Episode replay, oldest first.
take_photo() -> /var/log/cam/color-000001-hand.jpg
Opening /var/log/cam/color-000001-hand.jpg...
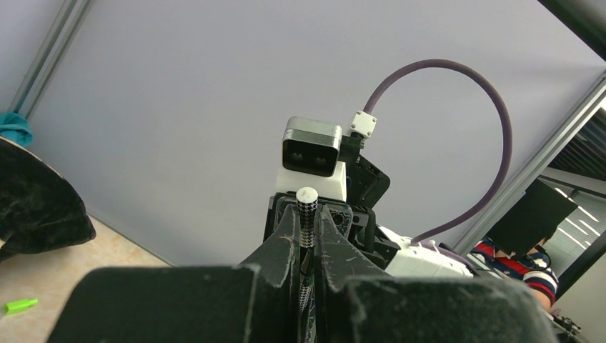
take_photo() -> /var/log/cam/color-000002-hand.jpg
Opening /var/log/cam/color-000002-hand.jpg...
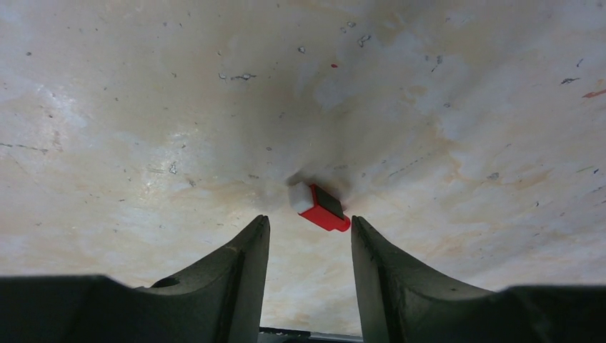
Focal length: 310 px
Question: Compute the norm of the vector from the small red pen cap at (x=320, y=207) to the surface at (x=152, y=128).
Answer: 7.5 cm

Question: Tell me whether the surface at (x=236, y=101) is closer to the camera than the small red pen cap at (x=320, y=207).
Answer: Yes

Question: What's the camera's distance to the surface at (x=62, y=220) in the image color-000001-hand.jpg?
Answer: 45.0 cm

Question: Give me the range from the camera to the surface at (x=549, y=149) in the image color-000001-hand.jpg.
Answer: 69.6 cm

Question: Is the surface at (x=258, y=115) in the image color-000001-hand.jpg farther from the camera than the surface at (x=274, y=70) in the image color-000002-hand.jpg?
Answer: Yes

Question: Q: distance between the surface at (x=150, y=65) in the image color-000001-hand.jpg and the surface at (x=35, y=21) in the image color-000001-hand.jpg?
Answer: 21.3 cm

